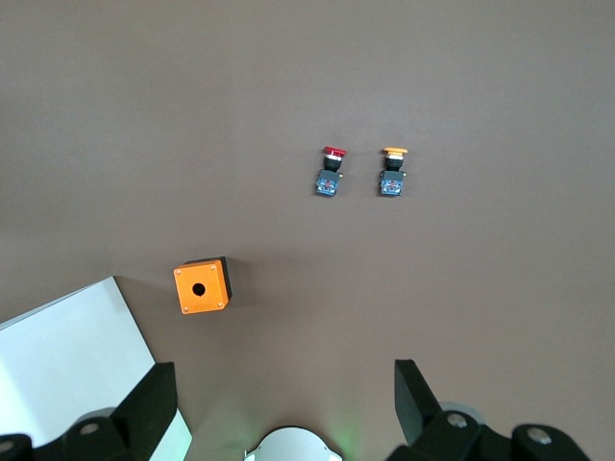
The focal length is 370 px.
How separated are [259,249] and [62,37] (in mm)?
485

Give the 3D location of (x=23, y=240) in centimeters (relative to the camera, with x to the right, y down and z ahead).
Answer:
(-52.0, 1.5, 66.9)

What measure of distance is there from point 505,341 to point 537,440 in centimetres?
66.6

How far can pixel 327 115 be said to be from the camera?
0.623 meters

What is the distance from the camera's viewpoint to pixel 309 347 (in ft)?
2.241

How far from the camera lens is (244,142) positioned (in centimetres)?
63.4

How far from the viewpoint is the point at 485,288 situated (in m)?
0.657

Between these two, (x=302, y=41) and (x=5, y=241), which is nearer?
(x=302, y=41)

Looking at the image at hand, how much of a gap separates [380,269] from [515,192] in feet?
0.870

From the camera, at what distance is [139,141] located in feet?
2.098

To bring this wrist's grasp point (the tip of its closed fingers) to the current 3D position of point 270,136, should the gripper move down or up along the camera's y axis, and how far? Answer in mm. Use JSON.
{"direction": "up", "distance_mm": 221}

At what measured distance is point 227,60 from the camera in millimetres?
615

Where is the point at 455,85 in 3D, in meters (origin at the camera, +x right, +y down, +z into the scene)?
(0.240, -0.241, 0.610)

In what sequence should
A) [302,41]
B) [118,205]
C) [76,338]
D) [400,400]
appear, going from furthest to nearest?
[118,205]
[302,41]
[76,338]
[400,400]

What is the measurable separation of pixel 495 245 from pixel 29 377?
702 millimetres

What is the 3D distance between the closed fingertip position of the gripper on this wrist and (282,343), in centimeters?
54.1

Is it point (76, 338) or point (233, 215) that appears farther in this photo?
point (233, 215)

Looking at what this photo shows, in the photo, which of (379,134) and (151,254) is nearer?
(379,134)

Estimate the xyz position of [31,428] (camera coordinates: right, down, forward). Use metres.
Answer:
(-0.307, 0.217, 0.407)

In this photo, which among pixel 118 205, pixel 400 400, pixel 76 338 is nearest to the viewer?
pixel 400 400

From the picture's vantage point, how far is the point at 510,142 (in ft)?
2.035

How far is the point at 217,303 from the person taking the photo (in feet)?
2.004

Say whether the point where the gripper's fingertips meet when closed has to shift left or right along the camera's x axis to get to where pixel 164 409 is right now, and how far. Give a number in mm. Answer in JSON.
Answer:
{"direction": "left", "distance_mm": 43}

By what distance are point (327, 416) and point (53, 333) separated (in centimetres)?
48.1

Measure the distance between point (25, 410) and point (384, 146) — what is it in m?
0.600

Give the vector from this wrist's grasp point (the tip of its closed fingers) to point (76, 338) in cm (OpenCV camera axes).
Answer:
(-32.0, 9.2, 35.9)

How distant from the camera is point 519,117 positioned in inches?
24.16
